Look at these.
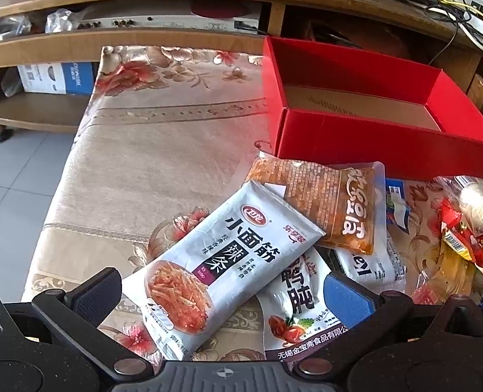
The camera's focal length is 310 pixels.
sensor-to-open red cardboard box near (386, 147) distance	280 millimetres
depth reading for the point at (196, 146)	313 millimetres
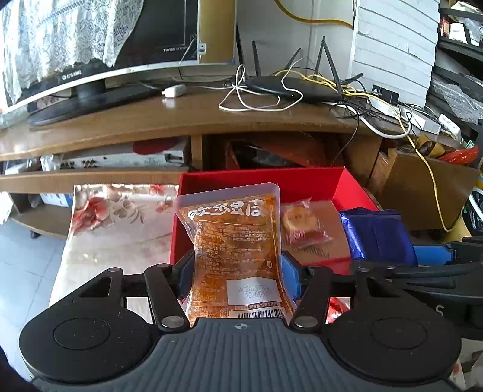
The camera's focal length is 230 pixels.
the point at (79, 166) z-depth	407 millimetres
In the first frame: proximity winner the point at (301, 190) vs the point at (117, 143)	The point at (301, 190)
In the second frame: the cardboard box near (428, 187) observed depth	422 millimetres
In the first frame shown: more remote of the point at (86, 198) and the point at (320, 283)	The point at (86, 198)
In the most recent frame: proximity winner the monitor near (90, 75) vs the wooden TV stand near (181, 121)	The wooden TV stand
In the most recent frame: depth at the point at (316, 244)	322 millimetres
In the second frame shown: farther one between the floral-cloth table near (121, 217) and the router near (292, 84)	The router
